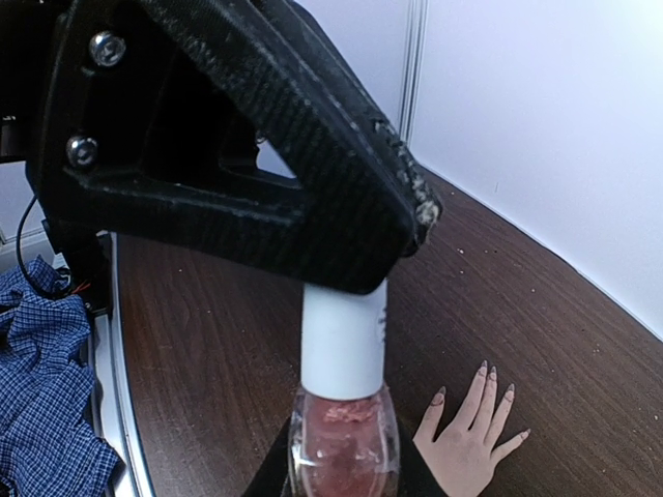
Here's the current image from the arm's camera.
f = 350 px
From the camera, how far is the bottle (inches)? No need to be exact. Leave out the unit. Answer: 2
